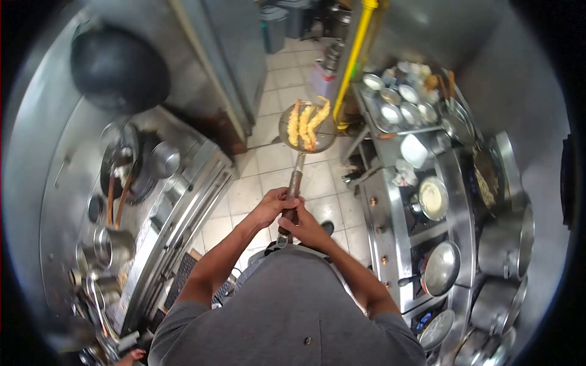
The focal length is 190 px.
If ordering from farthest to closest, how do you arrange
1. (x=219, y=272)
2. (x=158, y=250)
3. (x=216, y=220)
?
(x=216, y=220) → (x=158, y=250) → (x=219, y=272)

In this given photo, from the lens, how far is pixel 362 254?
54.30 inches

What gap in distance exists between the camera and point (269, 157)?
1635 millimetres

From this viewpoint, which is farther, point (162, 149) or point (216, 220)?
point (216, 220)

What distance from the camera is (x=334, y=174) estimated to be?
157.8 centimetres

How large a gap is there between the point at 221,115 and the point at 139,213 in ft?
2.542

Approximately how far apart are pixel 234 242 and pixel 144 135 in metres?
0.864

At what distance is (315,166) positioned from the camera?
1.575 meters

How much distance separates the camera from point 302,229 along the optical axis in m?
0.440

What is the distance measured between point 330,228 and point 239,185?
831 millimetres

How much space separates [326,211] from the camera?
147.2 centimetres

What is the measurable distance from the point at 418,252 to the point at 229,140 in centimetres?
138.8

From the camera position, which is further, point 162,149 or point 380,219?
point 380,219

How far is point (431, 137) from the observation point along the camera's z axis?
0.766 meters

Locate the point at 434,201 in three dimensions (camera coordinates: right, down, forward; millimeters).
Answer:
(723, 95, 724)

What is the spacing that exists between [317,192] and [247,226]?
1.129m

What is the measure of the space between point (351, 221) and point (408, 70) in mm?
1190

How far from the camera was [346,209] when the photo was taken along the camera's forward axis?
1480 mm

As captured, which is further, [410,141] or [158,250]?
[158,250]

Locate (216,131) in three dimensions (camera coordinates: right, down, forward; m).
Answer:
(-0.482, -0.333, 1.145)

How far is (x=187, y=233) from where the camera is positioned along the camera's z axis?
1365 mm

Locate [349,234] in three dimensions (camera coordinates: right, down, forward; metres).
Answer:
(0.498, 0.429, 1.447)

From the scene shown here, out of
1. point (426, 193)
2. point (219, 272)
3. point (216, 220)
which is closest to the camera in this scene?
point (219, 272)
